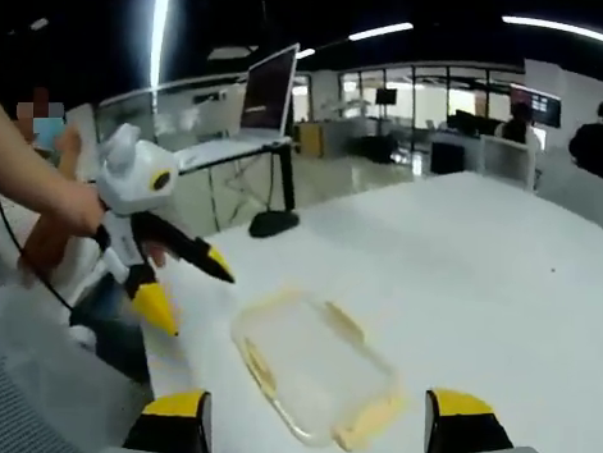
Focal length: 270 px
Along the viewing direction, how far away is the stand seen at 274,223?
It's 0.505 m away.
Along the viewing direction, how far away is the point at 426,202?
It's 0.634 m away.
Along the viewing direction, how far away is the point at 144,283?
It's 0.205 m away.
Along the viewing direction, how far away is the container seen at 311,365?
It's 0.235 m away.
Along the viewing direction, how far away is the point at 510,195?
It's 0.735 m away.
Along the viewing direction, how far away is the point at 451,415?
It's 0.068 m away.
